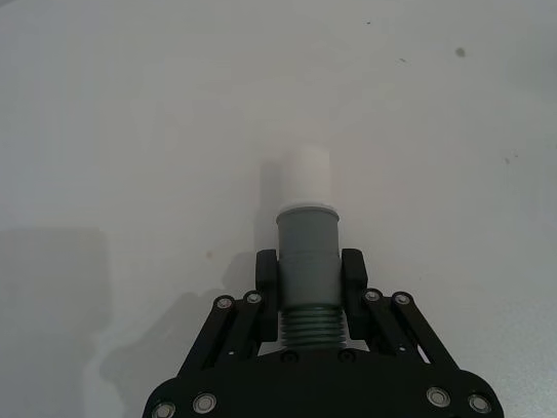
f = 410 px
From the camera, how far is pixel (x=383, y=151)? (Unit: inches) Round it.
8 in
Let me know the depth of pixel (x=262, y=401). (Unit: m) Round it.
0.10 m
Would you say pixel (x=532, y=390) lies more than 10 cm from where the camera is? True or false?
true
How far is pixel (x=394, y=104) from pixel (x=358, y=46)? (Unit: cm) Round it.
4 cm
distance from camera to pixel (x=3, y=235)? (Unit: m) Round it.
0.21 m
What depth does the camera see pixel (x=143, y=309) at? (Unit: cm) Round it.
18 cm
